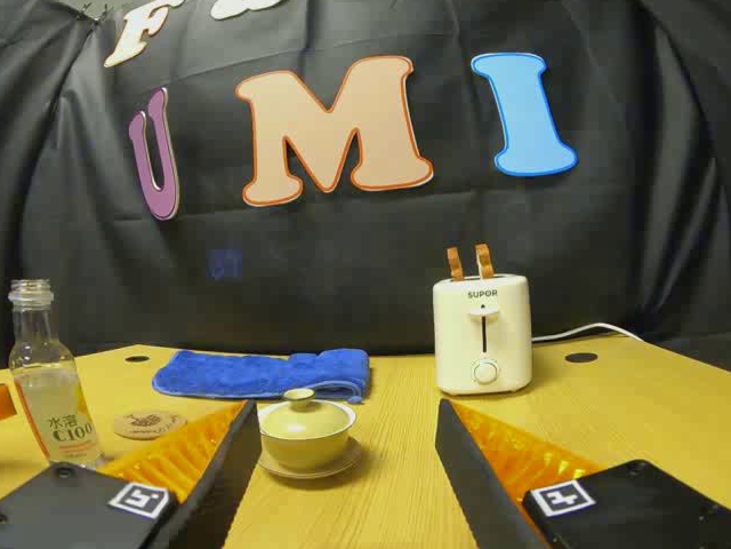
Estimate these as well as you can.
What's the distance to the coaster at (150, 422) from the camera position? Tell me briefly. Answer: 36.7 cm.
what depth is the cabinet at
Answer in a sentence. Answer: I don't see the cabinet anywhere in the frame.
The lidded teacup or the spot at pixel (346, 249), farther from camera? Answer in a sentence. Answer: The more distant is the spot at pixel (346, 249).
